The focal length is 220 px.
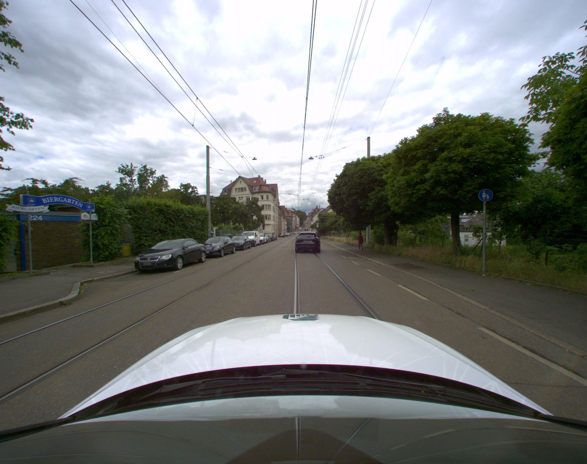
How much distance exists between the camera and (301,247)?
16.3 metres

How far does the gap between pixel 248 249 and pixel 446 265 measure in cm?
1641

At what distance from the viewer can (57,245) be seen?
11.1m

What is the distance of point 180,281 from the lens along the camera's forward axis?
7.15 meters

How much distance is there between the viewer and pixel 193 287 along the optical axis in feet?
20.8

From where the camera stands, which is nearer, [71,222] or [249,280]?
[249,280]

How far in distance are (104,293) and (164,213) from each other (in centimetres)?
1041

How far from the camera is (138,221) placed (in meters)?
13.1

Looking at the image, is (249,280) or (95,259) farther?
(95,259)

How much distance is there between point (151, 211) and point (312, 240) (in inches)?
423

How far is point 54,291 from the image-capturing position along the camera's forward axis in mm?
5997

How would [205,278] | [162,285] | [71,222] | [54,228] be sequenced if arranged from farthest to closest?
[71,222]
[54,228]
[205,278]
[162,285]

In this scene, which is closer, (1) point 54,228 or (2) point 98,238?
(2) point 98,238

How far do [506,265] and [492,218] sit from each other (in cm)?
857

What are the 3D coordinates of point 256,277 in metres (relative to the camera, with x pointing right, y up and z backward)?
(-1.47, -1.63, -7.77)

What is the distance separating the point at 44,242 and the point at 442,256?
1918 centimetres

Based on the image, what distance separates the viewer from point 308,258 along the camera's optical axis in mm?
13438

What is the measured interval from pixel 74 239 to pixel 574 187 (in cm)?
1975

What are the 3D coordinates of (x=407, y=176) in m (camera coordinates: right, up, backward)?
(4.26, 2.07, -8.49)

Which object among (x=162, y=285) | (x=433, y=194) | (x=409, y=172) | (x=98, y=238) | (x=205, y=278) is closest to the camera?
(x=162, y=285)

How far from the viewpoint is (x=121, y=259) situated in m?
12.3

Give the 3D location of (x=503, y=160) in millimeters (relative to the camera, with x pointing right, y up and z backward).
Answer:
(6898, 2313, -7351)

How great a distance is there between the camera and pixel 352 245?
2616 cm
